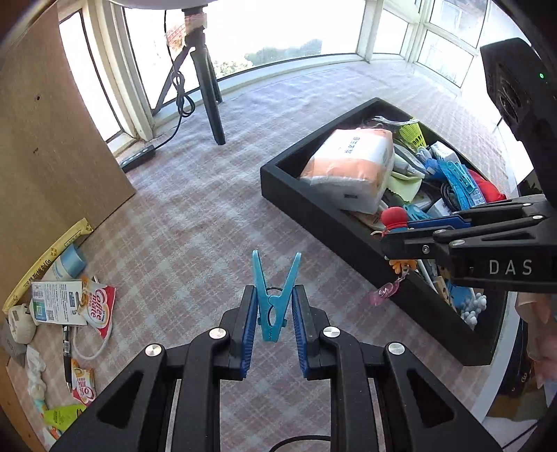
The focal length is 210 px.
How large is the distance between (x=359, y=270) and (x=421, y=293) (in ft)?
0.23

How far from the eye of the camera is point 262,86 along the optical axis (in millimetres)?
401

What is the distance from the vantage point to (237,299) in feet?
0.64

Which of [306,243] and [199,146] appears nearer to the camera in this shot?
[306,243]

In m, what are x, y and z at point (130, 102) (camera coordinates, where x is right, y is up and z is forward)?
(-0.230, 0.211, 0.232)

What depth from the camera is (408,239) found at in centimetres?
11.1

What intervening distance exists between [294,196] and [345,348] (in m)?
0.16

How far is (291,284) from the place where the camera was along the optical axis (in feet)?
0.37

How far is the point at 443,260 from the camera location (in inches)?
2.81

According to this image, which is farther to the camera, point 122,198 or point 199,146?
point 199,146

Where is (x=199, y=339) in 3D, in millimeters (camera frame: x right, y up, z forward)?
(-29, -39, 71)

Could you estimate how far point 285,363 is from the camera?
16.9cm

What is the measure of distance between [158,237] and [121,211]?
8.6 centimetres

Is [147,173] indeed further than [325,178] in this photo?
Yes

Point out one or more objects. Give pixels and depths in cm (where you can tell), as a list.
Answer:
- wooden board (52, 146)
- pen (67, 351)
- light-blue clothespin (273, 299): 10.9 cm
- tripod leg (209, 97): 25.0 cm

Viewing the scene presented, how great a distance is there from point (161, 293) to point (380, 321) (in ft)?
0.74

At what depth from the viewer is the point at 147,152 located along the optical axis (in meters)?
0.27

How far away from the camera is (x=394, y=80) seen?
1.723ft
